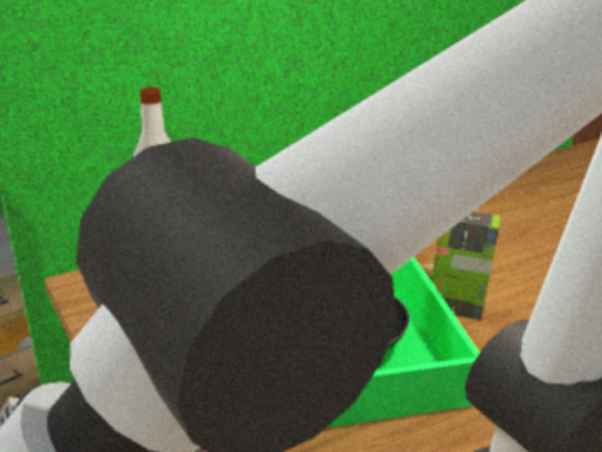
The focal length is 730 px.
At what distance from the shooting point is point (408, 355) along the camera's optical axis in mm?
1020

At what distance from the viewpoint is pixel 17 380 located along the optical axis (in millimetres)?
2257

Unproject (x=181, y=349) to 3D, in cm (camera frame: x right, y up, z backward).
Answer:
(-4.5, -4.6, -27.3)

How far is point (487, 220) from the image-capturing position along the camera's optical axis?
1.037 m

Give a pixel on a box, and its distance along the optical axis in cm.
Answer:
(465, 263), 106.1 cm

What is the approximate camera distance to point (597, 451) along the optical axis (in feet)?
2.253

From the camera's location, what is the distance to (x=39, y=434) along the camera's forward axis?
35.3 cm

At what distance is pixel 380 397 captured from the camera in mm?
895

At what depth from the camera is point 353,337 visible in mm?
320

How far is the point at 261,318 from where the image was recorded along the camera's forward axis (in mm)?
283
